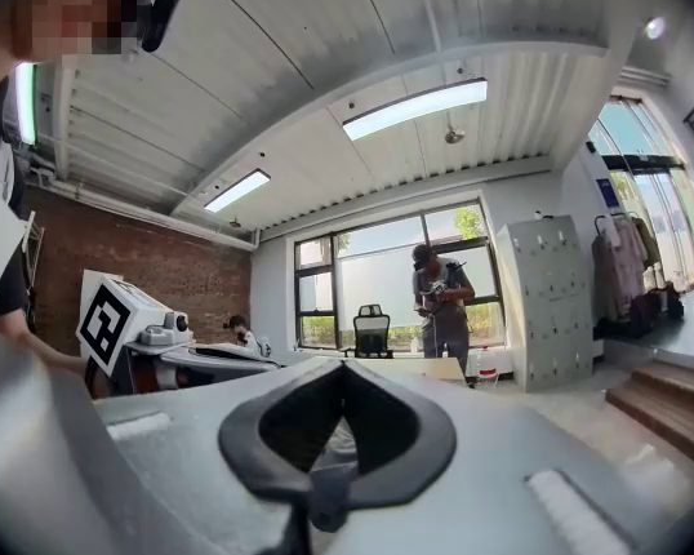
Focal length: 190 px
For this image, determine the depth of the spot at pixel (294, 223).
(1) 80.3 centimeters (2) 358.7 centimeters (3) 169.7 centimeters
(2) 358.7 centimeters
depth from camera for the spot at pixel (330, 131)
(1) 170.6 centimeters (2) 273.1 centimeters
(1) 170.6 centimeters
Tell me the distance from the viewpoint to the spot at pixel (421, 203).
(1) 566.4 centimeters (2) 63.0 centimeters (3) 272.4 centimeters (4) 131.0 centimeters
(3) 272.4 centimeters
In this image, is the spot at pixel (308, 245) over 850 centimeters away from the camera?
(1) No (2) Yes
(1) No
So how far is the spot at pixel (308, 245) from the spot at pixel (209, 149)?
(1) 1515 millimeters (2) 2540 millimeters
(2) 2540 millimeters
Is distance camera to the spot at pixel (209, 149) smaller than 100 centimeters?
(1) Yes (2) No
(2) No
